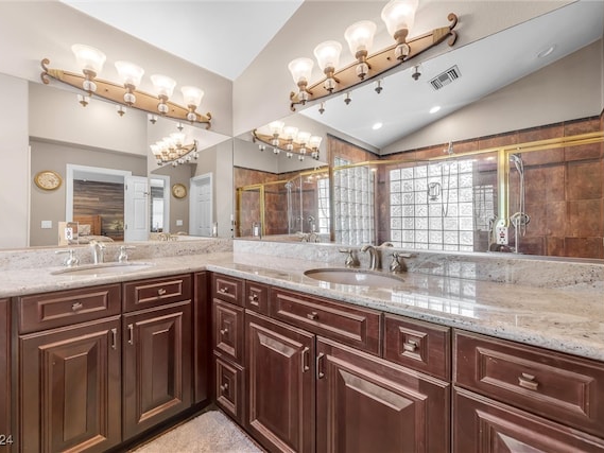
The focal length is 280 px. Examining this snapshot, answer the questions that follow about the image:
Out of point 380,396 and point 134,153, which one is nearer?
point 380,396

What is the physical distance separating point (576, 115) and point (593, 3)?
1.40 feet

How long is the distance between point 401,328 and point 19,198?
2.27 metres

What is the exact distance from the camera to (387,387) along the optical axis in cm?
100

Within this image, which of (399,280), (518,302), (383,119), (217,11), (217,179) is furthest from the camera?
(217,179)

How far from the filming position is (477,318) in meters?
0.82

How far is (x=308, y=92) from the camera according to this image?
2.07 metres

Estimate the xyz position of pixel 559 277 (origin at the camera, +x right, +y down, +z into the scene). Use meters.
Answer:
(1.08, 0.21, 1.19)

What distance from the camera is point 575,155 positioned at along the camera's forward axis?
116 cm

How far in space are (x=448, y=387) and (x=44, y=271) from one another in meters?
2.15

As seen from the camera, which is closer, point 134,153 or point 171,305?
point 171,305

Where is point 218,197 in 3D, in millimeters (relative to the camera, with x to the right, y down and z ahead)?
(-828, -282, 2674)

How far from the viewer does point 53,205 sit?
5.86ft

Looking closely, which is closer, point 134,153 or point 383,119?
point 383,119

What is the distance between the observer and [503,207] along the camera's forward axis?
4.36ft

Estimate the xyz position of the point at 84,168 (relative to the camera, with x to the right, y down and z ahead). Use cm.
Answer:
(-156, -42, 192)

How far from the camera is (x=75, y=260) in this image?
68.9 inches

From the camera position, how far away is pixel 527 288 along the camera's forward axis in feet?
3.96

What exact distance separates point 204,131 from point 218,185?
530 millimetres

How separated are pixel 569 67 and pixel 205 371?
2440 mm

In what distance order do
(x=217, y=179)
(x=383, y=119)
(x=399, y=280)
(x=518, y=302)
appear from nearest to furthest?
(x=518, y=302), (x=399, y=280), (x=383, y=119), (x=217, y=179)

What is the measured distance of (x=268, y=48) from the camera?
8.11 feet

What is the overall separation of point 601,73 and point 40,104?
2952 millimetres
